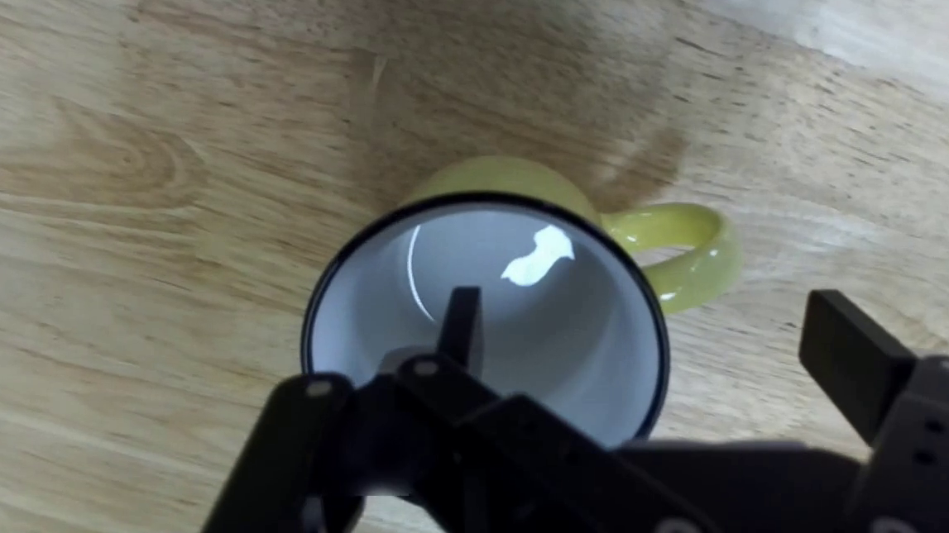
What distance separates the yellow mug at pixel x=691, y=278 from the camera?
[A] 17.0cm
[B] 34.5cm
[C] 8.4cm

[A] 17.0cm

